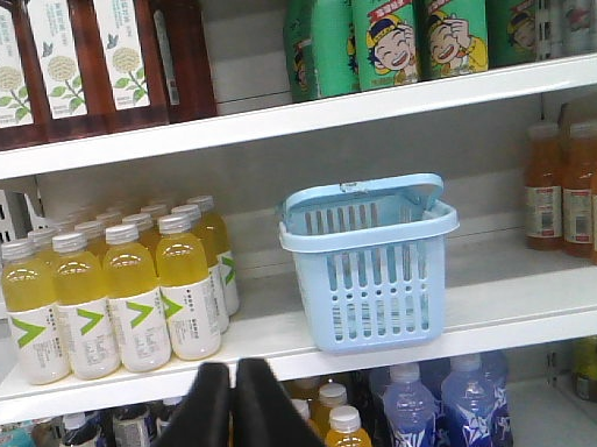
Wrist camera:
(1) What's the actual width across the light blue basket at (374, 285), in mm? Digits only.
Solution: 165
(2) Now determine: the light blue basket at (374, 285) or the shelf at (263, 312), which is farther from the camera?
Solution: shelf
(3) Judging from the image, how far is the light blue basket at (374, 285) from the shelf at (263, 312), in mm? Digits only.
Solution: 249
